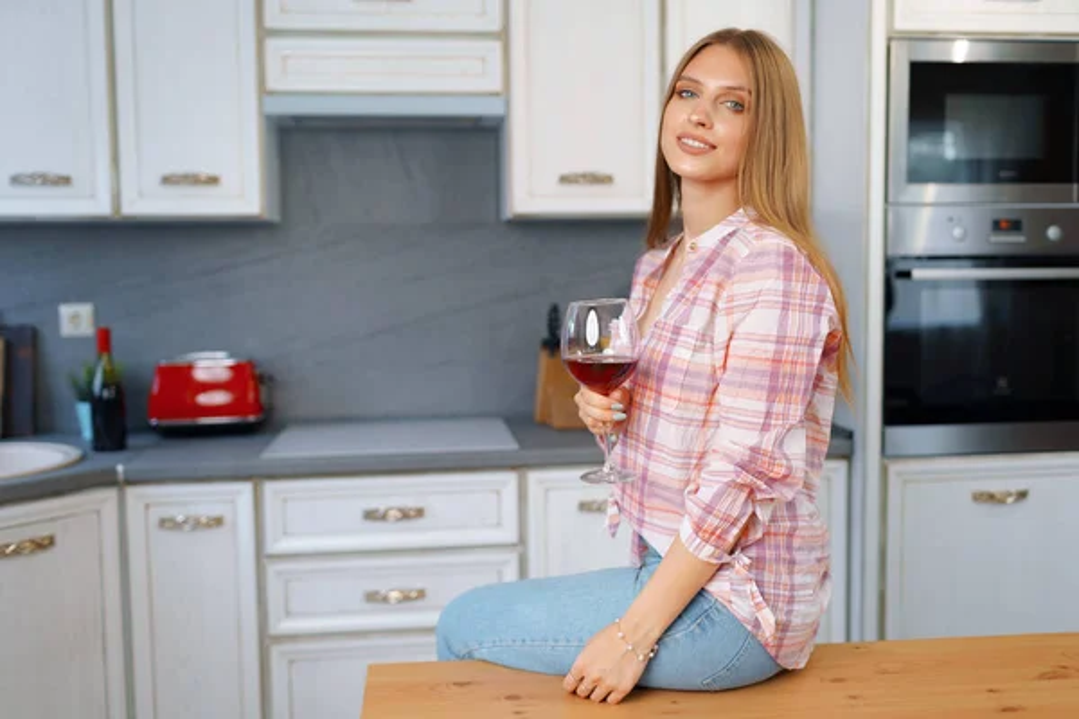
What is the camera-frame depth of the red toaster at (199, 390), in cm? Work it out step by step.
Edge pixels: (147, 400), (264, 395)
True size parallel to the image plane ≈ 29.8 cm
Apparent size = √((264 − 147)² + (400 − 395)²) = 117 px
Focal length ≈ 1000 px
Distance = focal length × true size / apparent size = 1000 × 29.8 / 117 = 254.7 cm
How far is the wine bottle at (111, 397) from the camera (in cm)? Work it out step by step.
Edge pixels: (105, 326), (110, 451)
True size parallel to the image plane ≈ 29.6 cm
Apparent size = √((110 − 105)² + (451 − 326)²) = 125 px
Distance = focal length × true size / apparent size = 1000 × 29.6 / 125 = 236.8 cm
